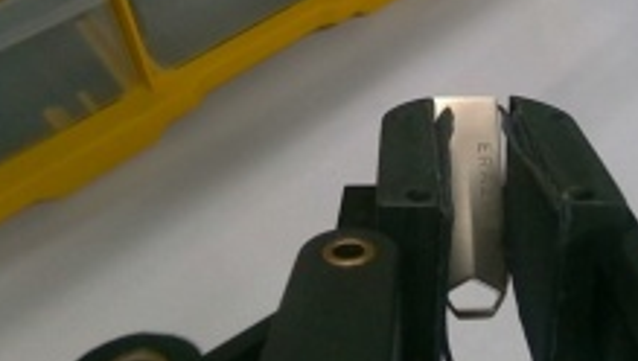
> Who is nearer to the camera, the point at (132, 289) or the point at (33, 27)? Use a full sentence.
Comparing the point at (132, 289) with the point at (33, 27), the nearer to the camera is the point at (33, 27).
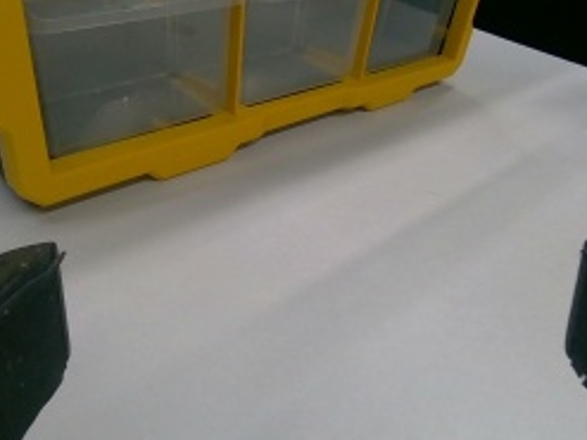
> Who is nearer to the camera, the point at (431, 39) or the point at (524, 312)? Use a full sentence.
Comparing the point at (431, 39) with the point at (524, 312), the nearer to the camera is the point at (524, 312).
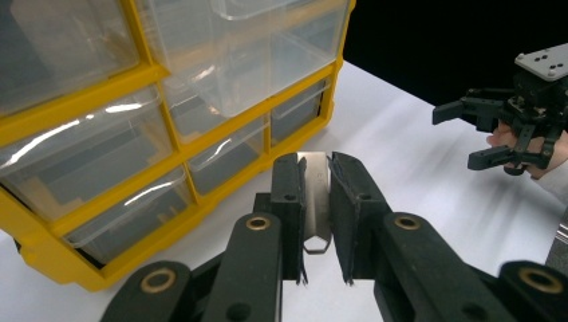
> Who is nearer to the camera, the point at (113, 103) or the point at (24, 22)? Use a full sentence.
Comparing the point at (113, 103) with the point at (24, 22), the nearer to the camera is the point at (24, 22).
